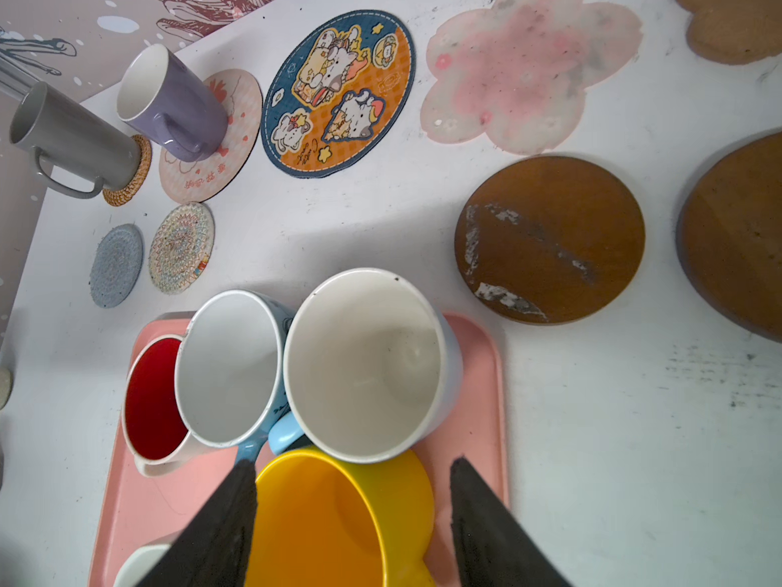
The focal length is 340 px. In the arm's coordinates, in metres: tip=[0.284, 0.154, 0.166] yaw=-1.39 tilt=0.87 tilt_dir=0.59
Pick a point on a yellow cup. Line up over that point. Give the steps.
Yellow cup: pixel (345, 519)
Where the gripper would land: (405, 453)
Gap right in the image ~ -0.075 m
Gap up in the image ~ -0.054 m
Image right, in the arm's axes = (cos(yaw), sin(yaw)) = (cos(-1.39), sin(-1.39)) = (0.180, -0.984)
Image up, in the arm's axes = (-sin(yaw), cos(yaw)) = (0.984, 0.180)
Move = gap right * image right + gap up * image up = -0.075 * (0.180, -0.984) + (-0.054) * (0.984, 0.180) = (-0.067, 0.064) m
Goal = tip + move = (0.284, 0.154) + (-0.067, 0.064) = (0.217, 0.218) m
Length of the move = sqrt((-0.067)**2 + 0.064**2) = 0.093 m
Lined up to begin with (within 0.02 m)? 0.093 >= 0.02, so no
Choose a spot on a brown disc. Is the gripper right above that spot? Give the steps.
Brown disc: pixel (548, 238)
Where the gripper would land: (405, 453)
Gap right in the image ~ 0.075 m
Gap up in the image ~ 0.114 m
Image right, in the arm's axes = (cos(yaw), sin(yaw)) = (cos(-1.39), sin(-1.39)) = (0.180, -0.984)
Image up, in the arm's axes = (-sin(yaw), cos(yaw)) = (0.984, 0.180)
Move = gap right * image right + gap up * image up = 0.075 * (0.180, -0.984) + 0.114 * (0.984, 0.180) = (0.126, -0.053) m
Goal = tip + move = (0.284, 0.154) + (0.126, -0.053) = (0.410, 0.101) m
Length of the move = sqrt(0.126**2 + (-0.053)**2) = 0.137 m
Lined up (within 0.02 m)? 0.137 >= 0.02, so no
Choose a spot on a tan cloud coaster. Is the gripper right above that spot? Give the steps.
Tan cloud coaster: pixel (744, 23)
Where the gripper would land: (405, 453)
Gap right in the image ~ 0.198 m
Gap up in the image ~ 0.225 m
Image right, in the arm's axes = (cos(yaw), sin(yaw)) = (cos(-1.39), sin(-1.39)) = (0.180, -0.984)
Image up, in the arm's axes = (-sin(yaw), cos(yaw)) = (0.984, 0.180)
Move = gap right * image right + gap up * image up = 0.198 * (0.180, -0.984) + 0.225 * (0.984, 0.180) = (0.257, -0.154) m
Goal = tip + move = (0.284, 0.154) + (0.257, -0.154) = (0.541, 0.000) m
Length of the move = sqrt(0.257**2 + (-0.154)**2) = 0.300 m
Lined up (within 0.02 m)? 0.300 >= 0.02, so no
